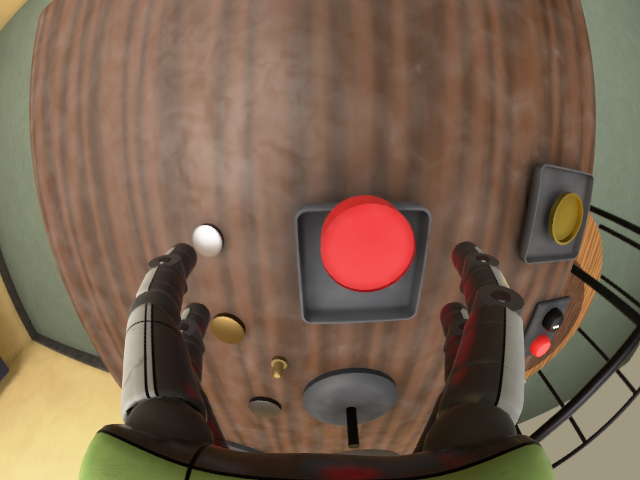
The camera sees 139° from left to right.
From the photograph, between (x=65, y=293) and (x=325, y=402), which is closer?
(x=325, y=402)

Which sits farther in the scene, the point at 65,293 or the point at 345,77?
the point at 65,293

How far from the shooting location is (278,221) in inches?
10.29

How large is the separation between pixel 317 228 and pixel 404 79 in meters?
0.166

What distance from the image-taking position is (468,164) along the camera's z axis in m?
0.235

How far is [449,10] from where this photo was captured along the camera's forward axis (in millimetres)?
174

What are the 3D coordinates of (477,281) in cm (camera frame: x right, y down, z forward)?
(5.8, 1.5, 8.5)

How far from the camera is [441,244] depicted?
268 mm

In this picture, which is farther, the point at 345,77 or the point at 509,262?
the point at 509,262

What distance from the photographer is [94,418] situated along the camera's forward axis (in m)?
1.008

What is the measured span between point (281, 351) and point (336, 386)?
9.1 centimetres

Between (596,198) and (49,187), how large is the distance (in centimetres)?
223.0

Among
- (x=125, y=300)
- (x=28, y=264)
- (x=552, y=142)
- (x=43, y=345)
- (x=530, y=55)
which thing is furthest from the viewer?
(x=43, y=345)

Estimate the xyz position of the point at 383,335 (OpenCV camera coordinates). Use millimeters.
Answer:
(81, 121, 315)

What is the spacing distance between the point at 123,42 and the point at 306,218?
30.3 centimetres

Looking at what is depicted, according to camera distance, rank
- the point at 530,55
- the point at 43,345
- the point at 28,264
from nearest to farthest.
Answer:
the point at 530,55 → the point at 28,264 → the point at 43,345

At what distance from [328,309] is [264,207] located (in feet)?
0.414

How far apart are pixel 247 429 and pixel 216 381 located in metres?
0.163

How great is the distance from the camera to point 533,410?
70.75 inches

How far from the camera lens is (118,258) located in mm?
282

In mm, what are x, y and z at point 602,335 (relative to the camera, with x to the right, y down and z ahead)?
(2853, 965, 1430)

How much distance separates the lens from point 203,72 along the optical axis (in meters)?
0.205

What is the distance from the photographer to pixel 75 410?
99.9 centimetres
